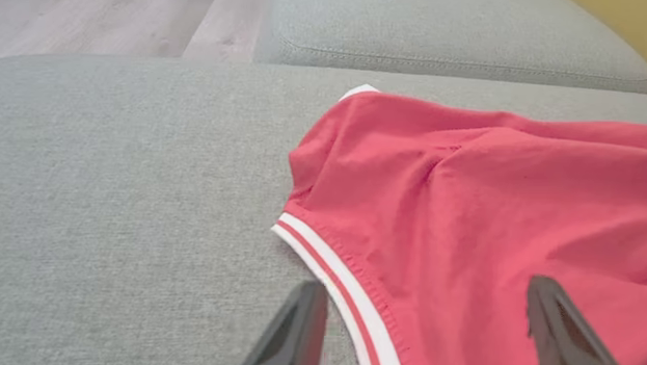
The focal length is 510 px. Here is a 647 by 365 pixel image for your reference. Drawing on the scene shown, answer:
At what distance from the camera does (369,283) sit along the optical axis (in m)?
0.222

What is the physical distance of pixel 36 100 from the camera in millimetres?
384

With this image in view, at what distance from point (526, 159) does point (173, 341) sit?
0.561ft

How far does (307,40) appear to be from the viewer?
2.116 feet

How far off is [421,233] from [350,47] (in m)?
0.444

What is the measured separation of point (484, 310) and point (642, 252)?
83 mm

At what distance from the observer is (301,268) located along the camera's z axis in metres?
0.235

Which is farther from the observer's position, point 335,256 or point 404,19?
point 404,19

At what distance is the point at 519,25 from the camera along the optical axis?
690 mm

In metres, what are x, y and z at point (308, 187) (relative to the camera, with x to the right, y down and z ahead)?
(-0.007, 0.003, 0.264)

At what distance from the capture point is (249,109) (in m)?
0.373

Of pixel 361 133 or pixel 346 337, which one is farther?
pixel 361 133

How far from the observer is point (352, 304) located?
0.701 feet

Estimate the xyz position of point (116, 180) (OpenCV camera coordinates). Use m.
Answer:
(-0.107, 0.000, 0.293)

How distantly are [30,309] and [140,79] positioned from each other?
23.9cm

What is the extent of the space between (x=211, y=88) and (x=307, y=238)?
0.205 meters

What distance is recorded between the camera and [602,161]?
0.223m

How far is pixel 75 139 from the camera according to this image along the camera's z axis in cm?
33.2

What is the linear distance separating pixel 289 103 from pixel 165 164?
109 millimetres

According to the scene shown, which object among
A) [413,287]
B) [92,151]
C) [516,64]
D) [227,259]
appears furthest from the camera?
[516,64]

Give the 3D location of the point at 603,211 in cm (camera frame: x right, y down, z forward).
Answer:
(13.0, 1.2, 21.9)

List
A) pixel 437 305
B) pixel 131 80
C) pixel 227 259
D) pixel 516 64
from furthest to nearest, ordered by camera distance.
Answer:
pixel 516 64
pixel 131 80
pixel 227 259
pixel 437 305
